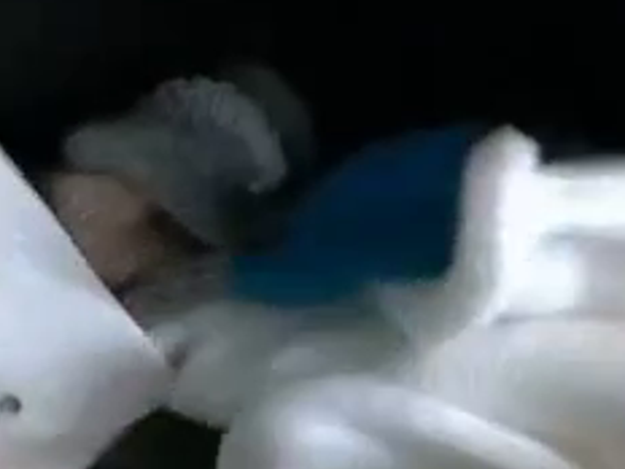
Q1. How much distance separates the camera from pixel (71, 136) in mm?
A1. Approx. 92mm

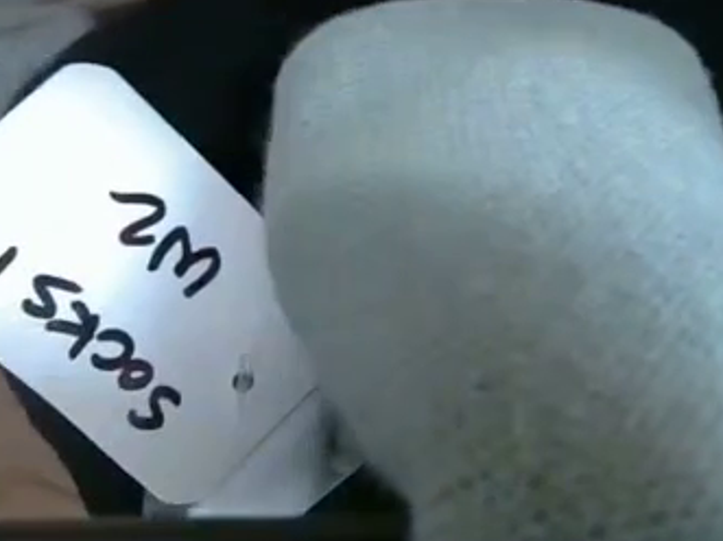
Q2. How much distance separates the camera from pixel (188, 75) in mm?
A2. Approx. 121mm

